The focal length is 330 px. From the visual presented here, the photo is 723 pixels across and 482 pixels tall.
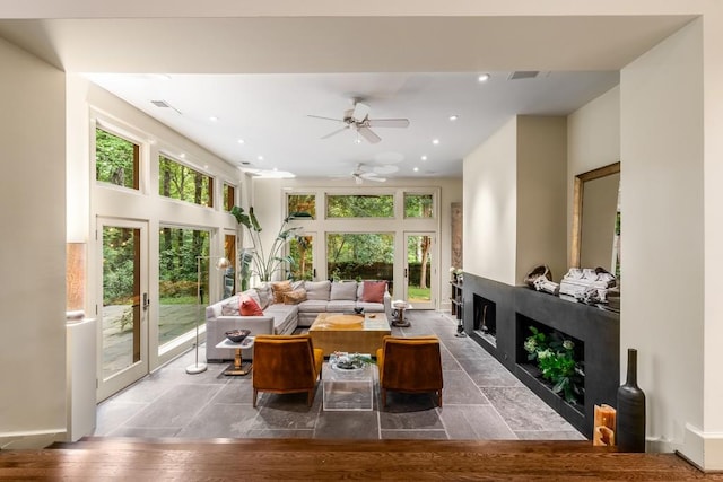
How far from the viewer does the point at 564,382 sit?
11.3 ft

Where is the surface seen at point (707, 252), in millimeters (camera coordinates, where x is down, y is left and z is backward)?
(58, -1764, -1681)

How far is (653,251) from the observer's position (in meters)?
1.97

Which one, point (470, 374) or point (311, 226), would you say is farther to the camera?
point (311, 226)

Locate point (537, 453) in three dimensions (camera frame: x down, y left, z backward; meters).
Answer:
(1.28, -1.06, -1.99)

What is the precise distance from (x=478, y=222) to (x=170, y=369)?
5.46m

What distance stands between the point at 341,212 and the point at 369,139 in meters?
4.55

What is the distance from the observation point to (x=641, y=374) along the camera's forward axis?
2045 millimetres

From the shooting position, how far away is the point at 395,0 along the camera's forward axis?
67.6 inches

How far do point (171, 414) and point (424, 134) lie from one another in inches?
194

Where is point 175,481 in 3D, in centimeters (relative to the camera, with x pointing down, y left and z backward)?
(122, 95, -168)

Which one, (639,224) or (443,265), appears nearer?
(639,224)

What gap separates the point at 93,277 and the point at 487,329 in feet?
19.0

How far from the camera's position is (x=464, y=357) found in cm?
519

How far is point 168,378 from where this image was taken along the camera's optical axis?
4371mm

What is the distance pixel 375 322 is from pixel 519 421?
2630 mm

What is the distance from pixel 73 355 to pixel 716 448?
433cm

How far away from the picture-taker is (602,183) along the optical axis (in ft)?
12.1

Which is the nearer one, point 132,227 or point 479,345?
point 132,227

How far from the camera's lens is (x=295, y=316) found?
6617 millimetres

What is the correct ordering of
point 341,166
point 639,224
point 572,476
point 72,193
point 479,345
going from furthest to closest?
point 341,166 > point 479,345 > point 72,193 > point 639,224 > point 572,476

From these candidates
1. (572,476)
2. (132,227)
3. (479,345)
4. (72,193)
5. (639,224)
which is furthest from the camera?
(479,345)

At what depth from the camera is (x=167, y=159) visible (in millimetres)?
5285
